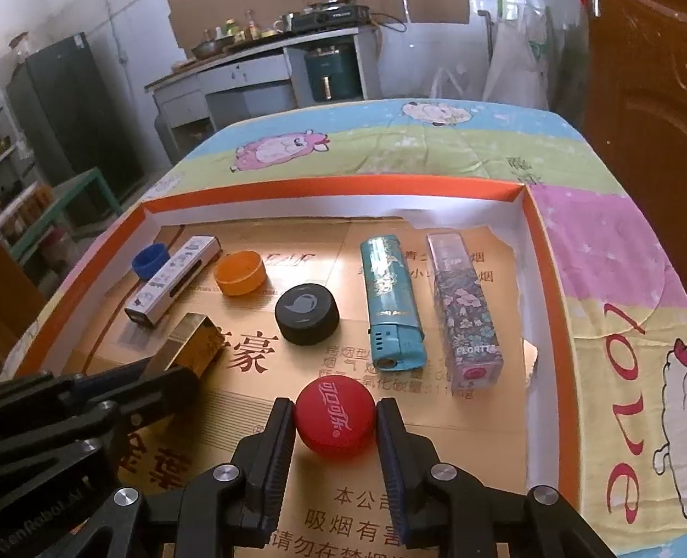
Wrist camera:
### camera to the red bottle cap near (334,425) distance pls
approximately 0.107 m

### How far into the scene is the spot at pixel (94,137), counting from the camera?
approximately 1.848 m

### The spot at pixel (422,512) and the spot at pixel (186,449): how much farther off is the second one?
approximately 0.062 m

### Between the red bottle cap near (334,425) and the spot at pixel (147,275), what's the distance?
approximately 0.186 m

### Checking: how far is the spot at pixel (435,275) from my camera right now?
approximately 0.152 m

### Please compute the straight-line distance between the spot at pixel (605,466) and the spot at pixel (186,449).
approximately 0.182 m

